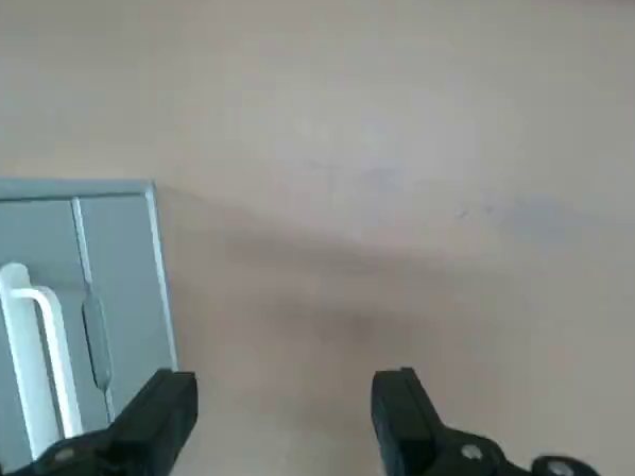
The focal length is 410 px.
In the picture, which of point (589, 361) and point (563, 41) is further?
point (589, 361)

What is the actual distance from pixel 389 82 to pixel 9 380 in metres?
0.513

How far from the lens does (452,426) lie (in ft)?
1.922

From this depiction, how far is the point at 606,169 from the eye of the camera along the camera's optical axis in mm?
526

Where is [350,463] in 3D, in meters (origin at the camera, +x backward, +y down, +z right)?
(-0.606, 0.339, 0.050)

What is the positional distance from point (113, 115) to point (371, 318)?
459mm

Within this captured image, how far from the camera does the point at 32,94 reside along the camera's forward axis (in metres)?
0.577

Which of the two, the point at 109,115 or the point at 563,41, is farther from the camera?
the point at 109,115

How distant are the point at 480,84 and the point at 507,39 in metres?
0.061

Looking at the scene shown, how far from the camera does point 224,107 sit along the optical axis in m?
0.557

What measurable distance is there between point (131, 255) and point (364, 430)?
410 mm

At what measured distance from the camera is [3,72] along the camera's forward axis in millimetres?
577

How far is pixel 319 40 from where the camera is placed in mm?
537

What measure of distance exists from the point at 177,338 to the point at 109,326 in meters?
0.156

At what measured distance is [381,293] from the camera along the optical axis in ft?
1.870

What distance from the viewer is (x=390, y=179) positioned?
551 millimetres

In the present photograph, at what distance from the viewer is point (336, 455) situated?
1.989 feet

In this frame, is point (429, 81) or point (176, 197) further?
point (176, 197)

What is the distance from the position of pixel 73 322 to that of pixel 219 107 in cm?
32.3

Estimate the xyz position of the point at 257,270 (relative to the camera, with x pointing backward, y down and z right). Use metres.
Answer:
(-0.581, 0.046, -0.085)

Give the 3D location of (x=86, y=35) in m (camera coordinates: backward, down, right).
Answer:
(-0.561, -0.277, -0.316)
